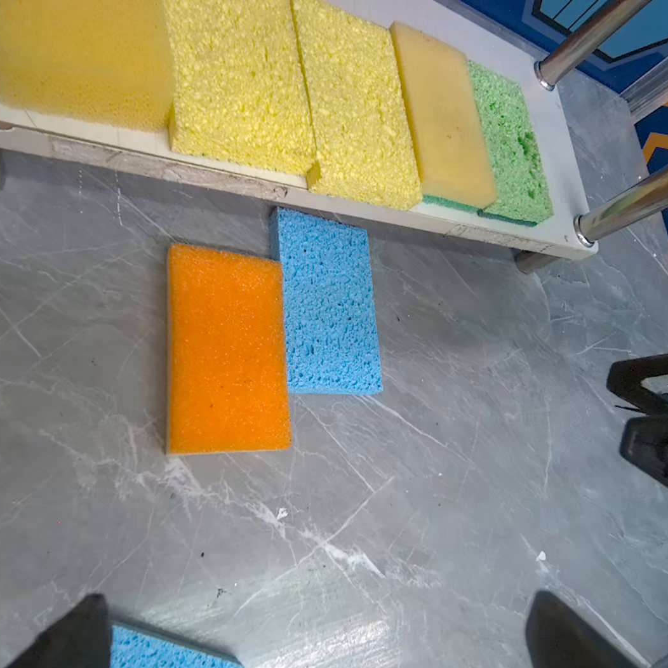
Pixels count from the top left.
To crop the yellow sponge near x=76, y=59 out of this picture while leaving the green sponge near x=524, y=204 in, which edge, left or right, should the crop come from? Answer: left
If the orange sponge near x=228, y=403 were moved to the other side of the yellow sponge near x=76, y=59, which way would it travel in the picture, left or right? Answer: left
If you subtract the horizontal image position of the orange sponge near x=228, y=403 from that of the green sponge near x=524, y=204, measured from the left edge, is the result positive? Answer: yes
